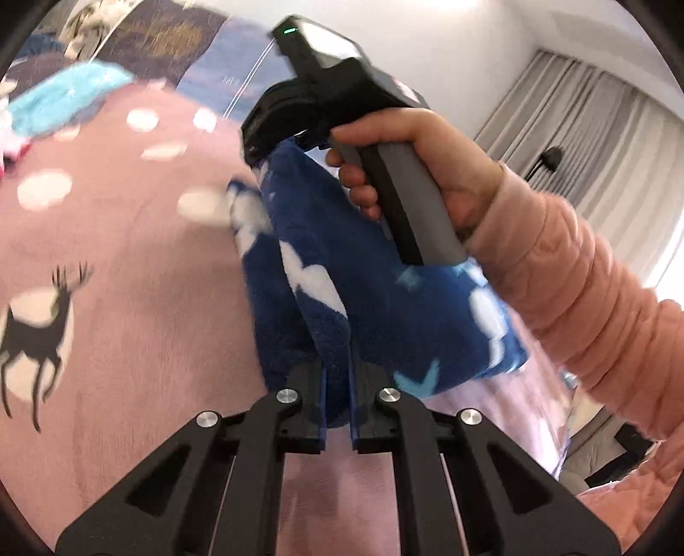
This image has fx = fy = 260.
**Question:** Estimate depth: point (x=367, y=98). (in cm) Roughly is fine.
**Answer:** Depth: 12 cm.

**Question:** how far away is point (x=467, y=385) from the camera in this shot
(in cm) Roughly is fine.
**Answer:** Around 22 cm.

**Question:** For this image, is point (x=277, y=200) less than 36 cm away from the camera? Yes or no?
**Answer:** yes

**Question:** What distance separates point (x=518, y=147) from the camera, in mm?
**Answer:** Approximately 1285 mm.

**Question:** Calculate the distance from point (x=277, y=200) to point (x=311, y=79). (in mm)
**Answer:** Around 87 mm, point to point.

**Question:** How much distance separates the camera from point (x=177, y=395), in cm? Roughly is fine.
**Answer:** Approximately 9 cm.

